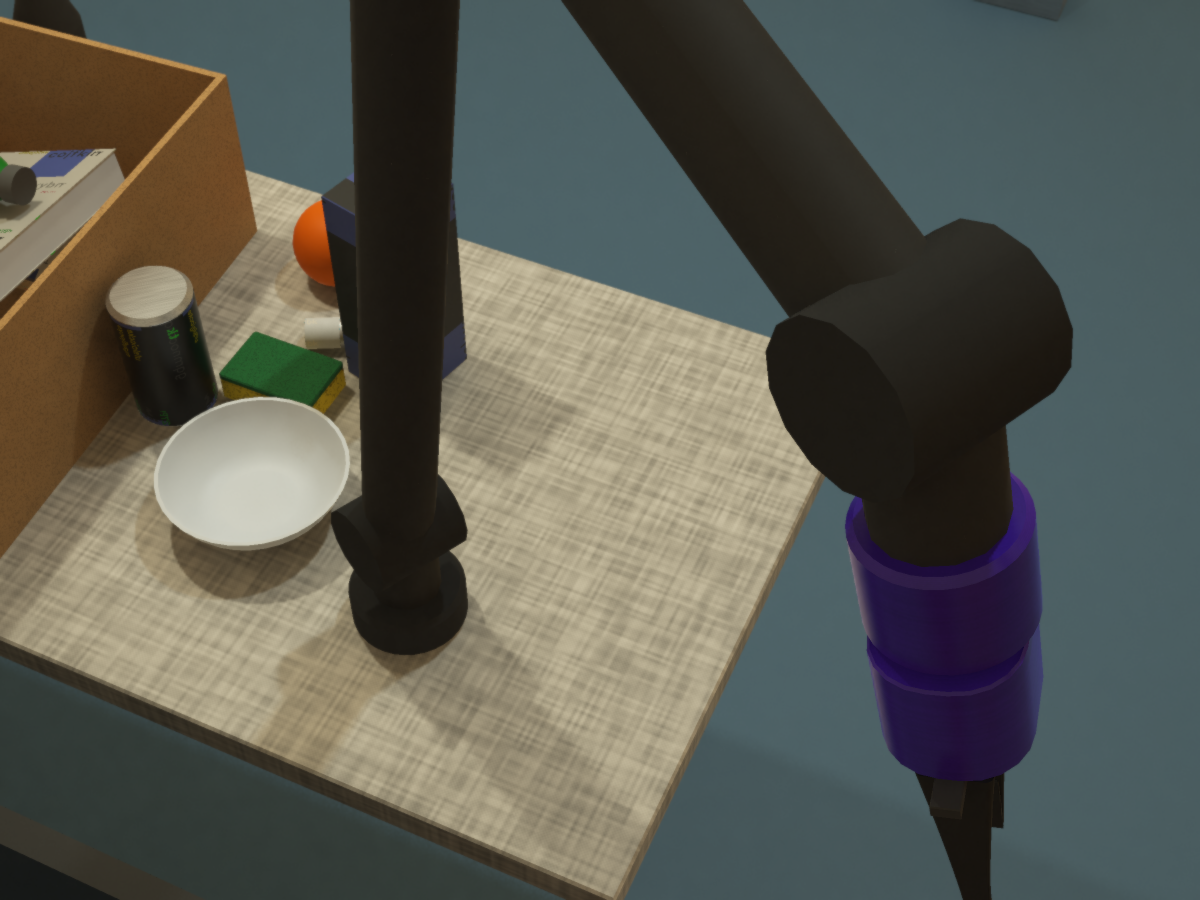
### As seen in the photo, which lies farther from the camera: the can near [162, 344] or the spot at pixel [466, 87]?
It would be the spot at pixel [466, 87].

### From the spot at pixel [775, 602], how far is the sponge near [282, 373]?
~3.1 ft

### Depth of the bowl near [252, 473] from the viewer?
4.2 ft from the camera.

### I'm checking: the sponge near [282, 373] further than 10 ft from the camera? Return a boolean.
False

